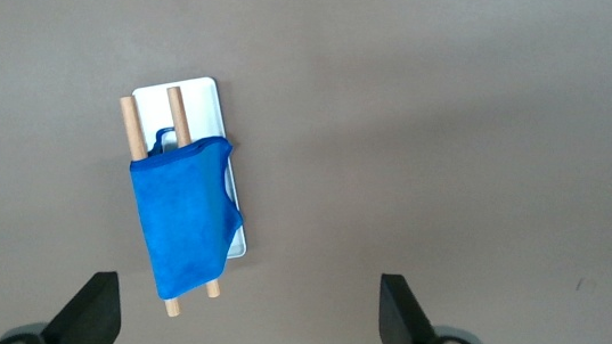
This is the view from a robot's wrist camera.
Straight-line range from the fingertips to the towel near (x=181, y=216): 12.4 inches.
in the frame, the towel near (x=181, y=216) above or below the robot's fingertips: Above.
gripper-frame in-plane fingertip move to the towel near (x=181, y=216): Left by 3.6 inches, down by 2.0 inches.
